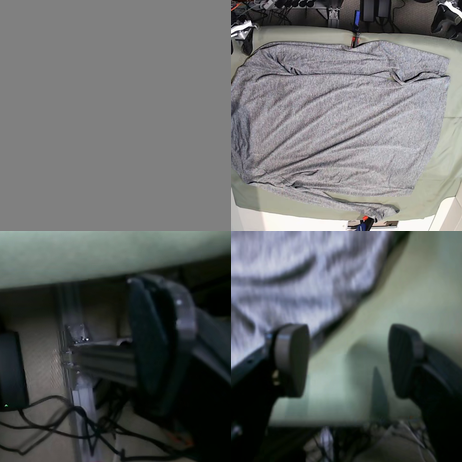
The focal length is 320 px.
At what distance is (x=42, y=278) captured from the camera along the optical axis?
0.549ft

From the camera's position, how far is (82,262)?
16.9 centimetres

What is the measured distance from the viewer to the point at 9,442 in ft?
2.16

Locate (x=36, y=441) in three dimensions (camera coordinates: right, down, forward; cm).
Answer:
(-17.2, 20.2, 68.2)

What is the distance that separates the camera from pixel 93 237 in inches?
6.41

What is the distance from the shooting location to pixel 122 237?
0.560ft

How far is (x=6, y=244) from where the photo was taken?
145 millimetres

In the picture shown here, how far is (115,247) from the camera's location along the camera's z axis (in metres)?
0.17

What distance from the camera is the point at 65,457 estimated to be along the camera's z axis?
2.321 ft

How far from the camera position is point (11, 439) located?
0.66m
